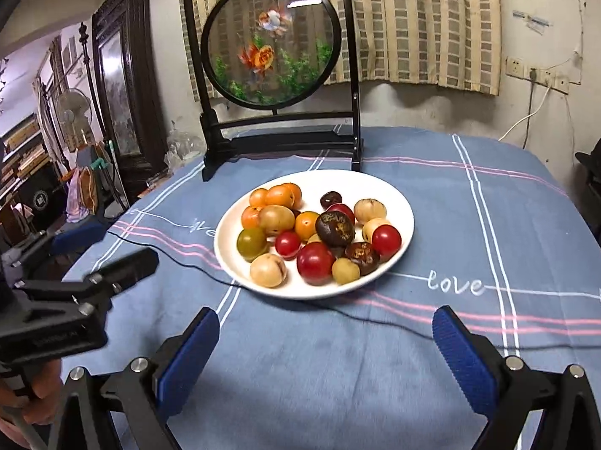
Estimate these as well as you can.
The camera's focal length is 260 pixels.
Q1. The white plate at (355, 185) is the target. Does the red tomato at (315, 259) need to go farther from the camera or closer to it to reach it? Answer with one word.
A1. farther

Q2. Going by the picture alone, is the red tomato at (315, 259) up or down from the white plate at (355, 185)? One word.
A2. down

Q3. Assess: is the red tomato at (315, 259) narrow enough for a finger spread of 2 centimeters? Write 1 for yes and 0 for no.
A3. 0

